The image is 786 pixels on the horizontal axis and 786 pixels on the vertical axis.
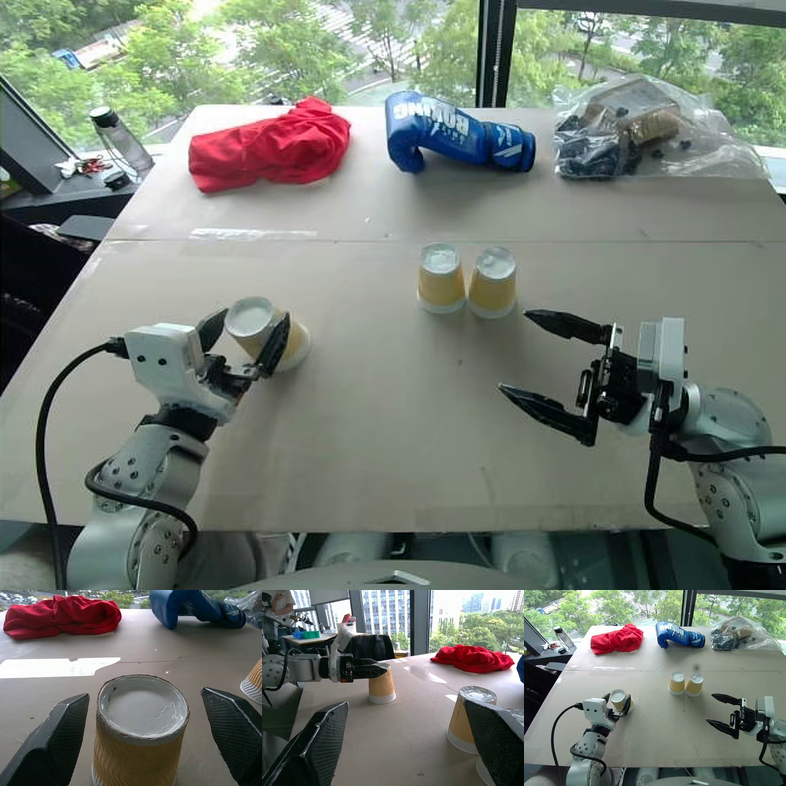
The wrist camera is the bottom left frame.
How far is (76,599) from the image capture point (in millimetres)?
357

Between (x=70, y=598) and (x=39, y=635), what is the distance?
109 mm

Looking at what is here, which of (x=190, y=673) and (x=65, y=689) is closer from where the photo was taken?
(x=65, y=689)

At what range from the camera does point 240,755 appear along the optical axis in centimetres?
6.5

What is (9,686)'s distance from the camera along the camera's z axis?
203mm

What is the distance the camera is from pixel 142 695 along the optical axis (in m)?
0.094

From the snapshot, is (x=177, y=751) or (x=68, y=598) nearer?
(x=177, y=751)

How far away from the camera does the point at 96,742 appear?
9.7 centimetres

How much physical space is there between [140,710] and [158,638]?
12.90 inches

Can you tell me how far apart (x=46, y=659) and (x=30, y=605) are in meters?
0.192

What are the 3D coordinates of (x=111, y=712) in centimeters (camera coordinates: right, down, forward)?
(-1.0, 1.2, 8.1)

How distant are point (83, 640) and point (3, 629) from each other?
0.591 feet

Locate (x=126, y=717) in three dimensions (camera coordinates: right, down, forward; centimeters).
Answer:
(-0.2, 1.4, 7.9)

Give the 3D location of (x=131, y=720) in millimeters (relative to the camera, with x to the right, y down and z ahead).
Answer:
(0, 15, 78)

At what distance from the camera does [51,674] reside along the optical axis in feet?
0.765

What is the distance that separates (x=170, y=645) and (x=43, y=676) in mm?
251

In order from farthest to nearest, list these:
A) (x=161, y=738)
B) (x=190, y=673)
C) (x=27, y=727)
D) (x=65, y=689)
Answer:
1. (x=190, y=673)
2. (x=65, y=689)
3. (x=27, y=727)
4. (x=161, y=738)

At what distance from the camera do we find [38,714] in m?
0.166

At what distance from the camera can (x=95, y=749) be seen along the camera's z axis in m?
0.098

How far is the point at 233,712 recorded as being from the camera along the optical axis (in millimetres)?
70

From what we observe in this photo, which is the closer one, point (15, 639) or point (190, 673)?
point (190, 673)

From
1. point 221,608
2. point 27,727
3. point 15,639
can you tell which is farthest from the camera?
point 221,608

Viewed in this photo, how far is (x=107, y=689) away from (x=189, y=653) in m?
0.269
